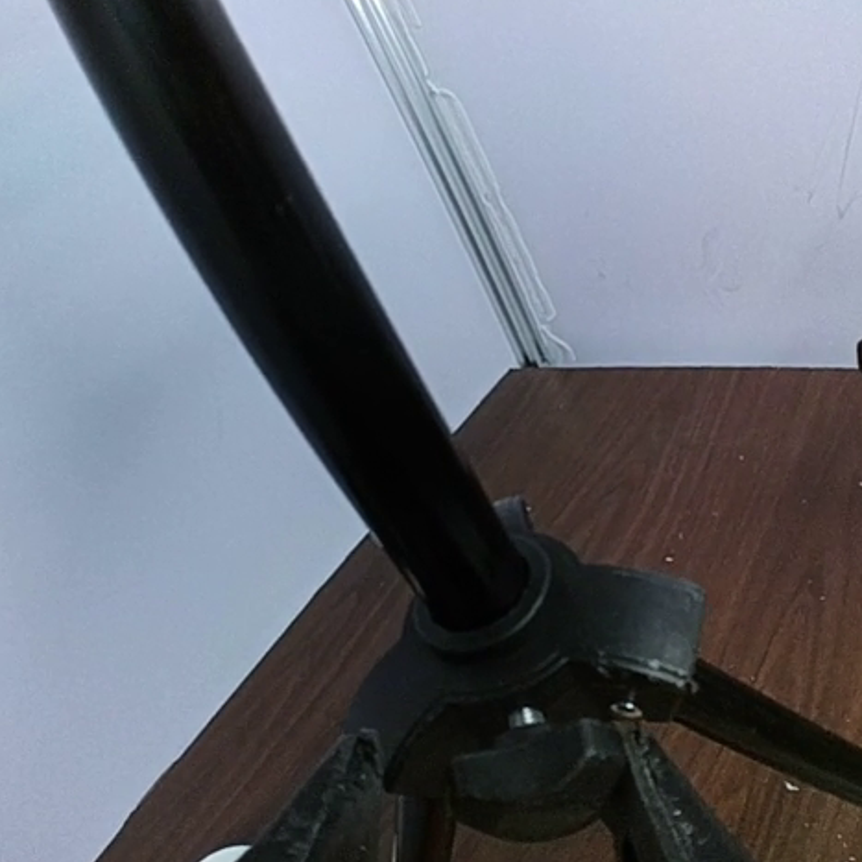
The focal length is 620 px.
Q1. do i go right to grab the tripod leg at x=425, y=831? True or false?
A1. False.

